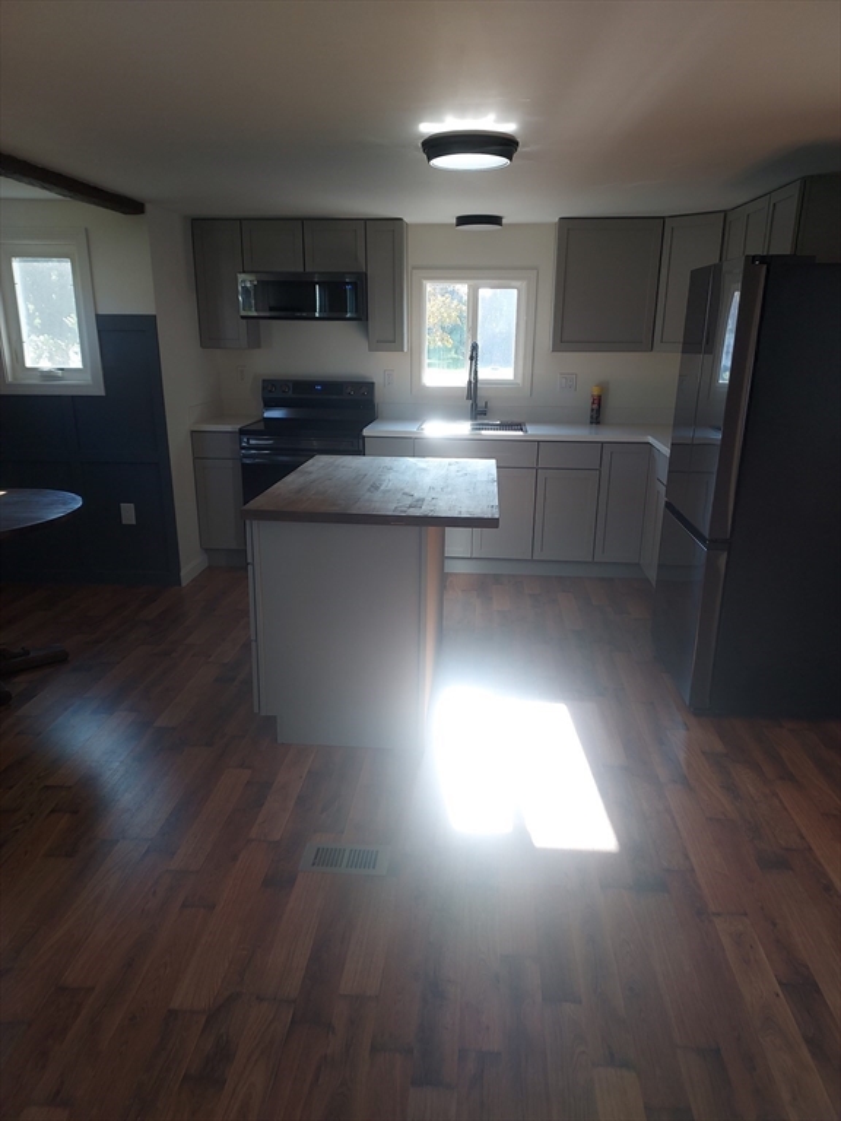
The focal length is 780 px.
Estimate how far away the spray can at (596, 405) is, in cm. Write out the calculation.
Edge pixels: (597, 385), (594, 425)
Physical span ≈ 26.4 cm
Span in the image = √((597 - 594)² + (425 - 385)²) = 40 px
Depth = focal length × physical span / span in the image = 780 × 26.4 / 40 = 514.8 cm
